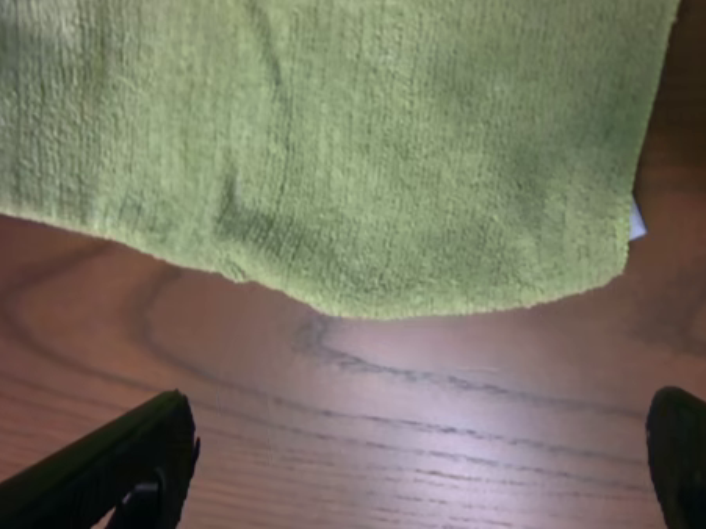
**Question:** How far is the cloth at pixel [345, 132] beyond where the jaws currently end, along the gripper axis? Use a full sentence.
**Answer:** The approach depth from the fingertips to the cloth at pixel [345, 132] is about 0.131 m.

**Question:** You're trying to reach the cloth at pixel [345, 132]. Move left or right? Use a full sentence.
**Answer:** The cloth at pixel [345, 132] is positioned to the gripper's left.

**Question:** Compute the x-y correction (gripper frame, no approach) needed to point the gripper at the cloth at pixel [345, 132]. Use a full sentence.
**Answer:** To line the gripper up with the cloth at pixel [345, 132] in its own frame, it should move 0.027 m to the left and 0.028 m up.

